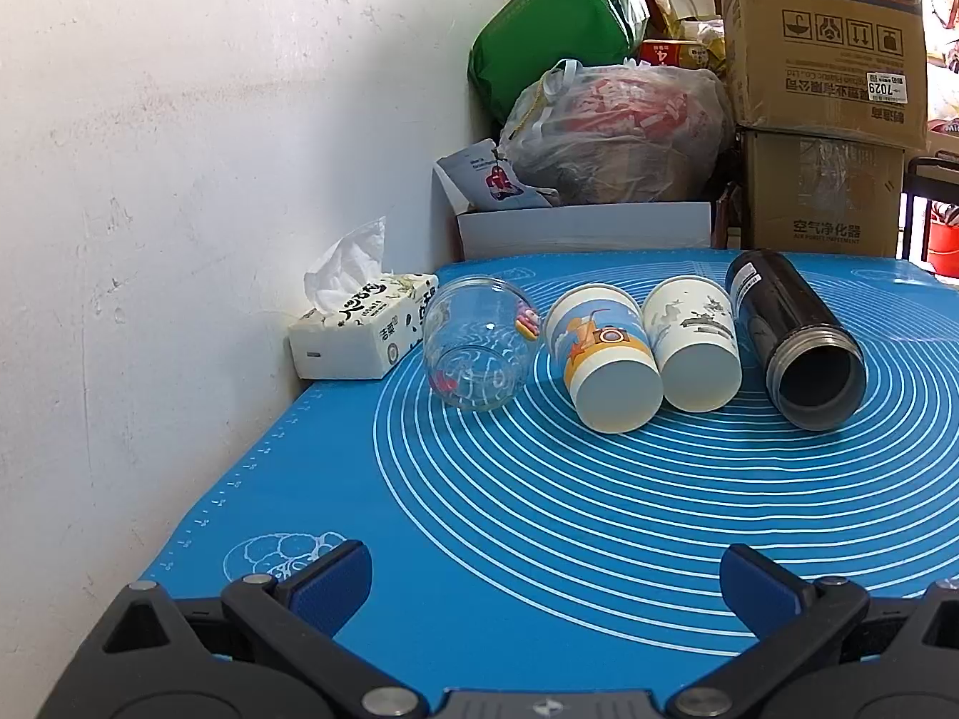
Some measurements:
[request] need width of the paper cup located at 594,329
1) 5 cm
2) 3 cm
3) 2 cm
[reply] 1
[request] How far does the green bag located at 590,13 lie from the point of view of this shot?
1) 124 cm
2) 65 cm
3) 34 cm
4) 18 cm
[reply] 2
